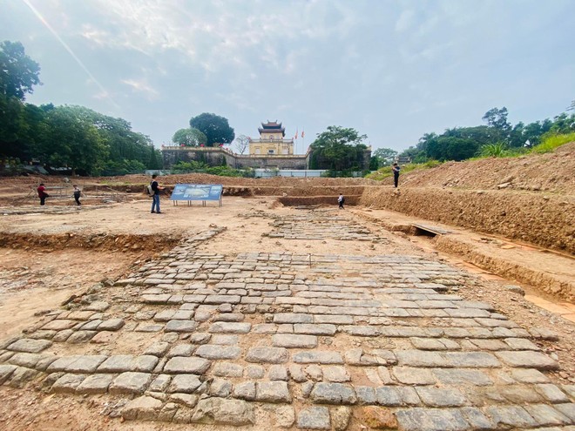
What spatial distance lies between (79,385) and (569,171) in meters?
10.5

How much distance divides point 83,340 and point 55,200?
1679cm

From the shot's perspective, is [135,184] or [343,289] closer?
[343,289]

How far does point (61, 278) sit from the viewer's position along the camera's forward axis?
4.19m

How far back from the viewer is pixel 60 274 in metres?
4.35

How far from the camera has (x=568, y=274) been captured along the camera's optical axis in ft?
11.2

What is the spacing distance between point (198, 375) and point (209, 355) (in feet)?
0.66

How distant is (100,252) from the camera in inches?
220

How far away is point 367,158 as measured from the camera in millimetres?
38312

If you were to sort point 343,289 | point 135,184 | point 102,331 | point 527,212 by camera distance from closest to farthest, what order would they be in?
point 102,331 < point 343,289 < point 527,212 < point 135,184

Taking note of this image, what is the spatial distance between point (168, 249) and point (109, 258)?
125 cm

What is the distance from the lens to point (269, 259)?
4395mm

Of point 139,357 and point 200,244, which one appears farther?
point 200,244

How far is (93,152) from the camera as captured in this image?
1030 inches

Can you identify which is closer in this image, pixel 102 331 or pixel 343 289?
pixel 102 331

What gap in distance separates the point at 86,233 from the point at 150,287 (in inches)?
172

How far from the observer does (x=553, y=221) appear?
4.71m

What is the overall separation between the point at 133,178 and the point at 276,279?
3111 cm

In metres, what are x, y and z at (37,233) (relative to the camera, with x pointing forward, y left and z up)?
(5.95, 6.28, -0.46)

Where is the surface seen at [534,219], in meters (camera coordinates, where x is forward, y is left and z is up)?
(5.11, -5.35, -0.09)

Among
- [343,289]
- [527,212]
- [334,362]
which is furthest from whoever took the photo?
[527,212]

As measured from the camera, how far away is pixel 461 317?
255 centimetres

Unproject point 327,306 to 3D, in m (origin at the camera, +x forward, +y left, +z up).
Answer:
(2.77, -0.46, -1.06)
